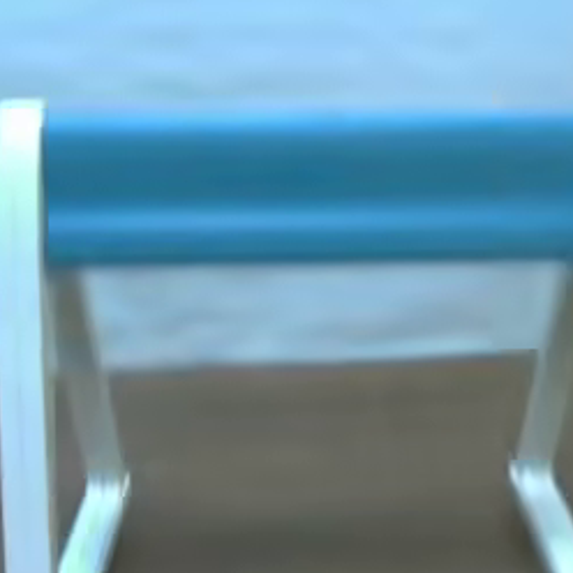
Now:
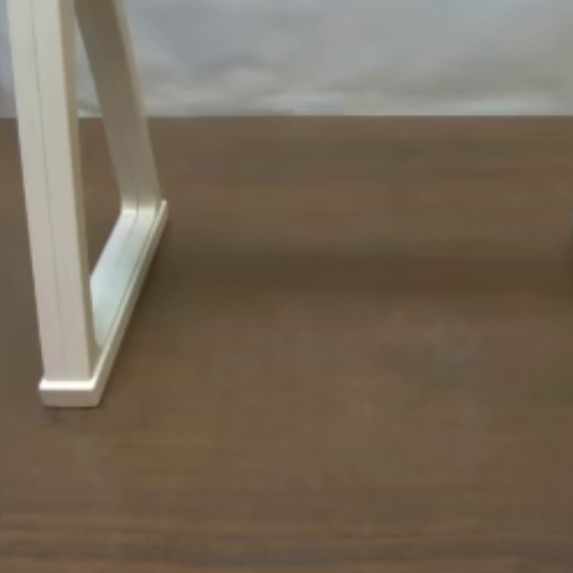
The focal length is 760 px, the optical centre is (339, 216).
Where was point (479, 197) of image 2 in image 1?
[423, 449]
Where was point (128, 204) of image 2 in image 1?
[93, 485]
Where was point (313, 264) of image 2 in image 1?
[268, 537]
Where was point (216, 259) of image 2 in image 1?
[176, 537]
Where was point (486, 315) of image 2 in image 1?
out of view
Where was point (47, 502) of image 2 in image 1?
out of view
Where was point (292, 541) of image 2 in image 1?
out of view
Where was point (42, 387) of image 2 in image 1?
out of view
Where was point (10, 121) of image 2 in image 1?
out of view
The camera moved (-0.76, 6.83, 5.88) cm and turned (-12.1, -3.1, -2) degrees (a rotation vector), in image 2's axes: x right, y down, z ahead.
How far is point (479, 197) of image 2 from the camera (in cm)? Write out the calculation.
Same point in image 1: (423, 449)
Lens distortion: small
With the camera's turn undone = (423, 449) rotated by (12.1, 3.1, 2) degrees = (456, 286)
Disparity in y = 286 - 197 = 89 px
Pixels from centre = 286 - 216 = 70 px
Depth = (focal length * move down - pixels from centre * move ahead) / disparity = (760 * 6.83 - 70 * 5.88) / 89 = (5190.8 - 411.6) / 89 = 4779.2 / 89 = 53.7 cm
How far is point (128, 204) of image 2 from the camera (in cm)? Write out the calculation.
Same point in image 1: (93, 485)
Lens distortion: small
With the camera's turn undone = (93, 485) rotated by (12.1, 3.1, 2) degrees = (142, 305)
Disparity in y = 305 - 204 = 101 px
Pixels from centre = 305 - 216 = 89 px
Depth = (focal length * move down - pixels from centre * move ahead) / disparity = (760 * 6.83 - 89 * 5.88) / 101 = (5190.8 - 523.32) / 101 = 4667.48 / 101 = 46.2 cm
